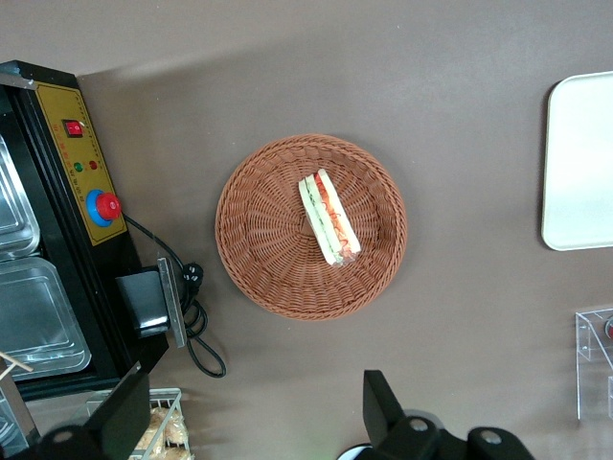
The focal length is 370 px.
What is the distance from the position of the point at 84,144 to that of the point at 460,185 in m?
0.578

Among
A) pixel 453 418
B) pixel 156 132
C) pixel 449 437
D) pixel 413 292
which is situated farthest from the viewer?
pixel 453 418

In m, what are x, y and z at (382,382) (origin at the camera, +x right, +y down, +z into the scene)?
(0.030, 0.060, 0.151)

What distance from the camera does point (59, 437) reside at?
0.106m

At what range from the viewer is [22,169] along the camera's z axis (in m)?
0.477

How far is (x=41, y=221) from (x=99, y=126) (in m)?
0.187

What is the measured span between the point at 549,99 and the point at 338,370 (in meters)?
0.557

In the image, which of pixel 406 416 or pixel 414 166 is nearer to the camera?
pixel 406 416

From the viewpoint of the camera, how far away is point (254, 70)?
0.560 m

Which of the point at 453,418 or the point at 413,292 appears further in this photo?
the point at 453,418

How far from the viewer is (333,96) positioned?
56.3 cm

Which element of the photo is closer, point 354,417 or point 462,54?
point 462,54

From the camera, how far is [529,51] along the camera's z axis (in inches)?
20.93

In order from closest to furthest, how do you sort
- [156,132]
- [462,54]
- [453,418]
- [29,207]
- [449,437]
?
[449,437], [29,207], [462,54], [156,132], [453,418]

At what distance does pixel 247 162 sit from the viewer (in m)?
0.541

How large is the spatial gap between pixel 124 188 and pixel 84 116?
121mm

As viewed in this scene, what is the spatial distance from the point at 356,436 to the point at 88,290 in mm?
545

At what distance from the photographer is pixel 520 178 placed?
57.7 centimetres

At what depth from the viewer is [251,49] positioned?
55.3cm

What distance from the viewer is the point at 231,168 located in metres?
0.600

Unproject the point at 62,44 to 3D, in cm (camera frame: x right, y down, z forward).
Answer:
(-37.8, -29.2, 56.7)

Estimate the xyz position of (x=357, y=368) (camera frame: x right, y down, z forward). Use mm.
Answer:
(89, 245, 678)

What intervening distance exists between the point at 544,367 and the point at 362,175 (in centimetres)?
47.8
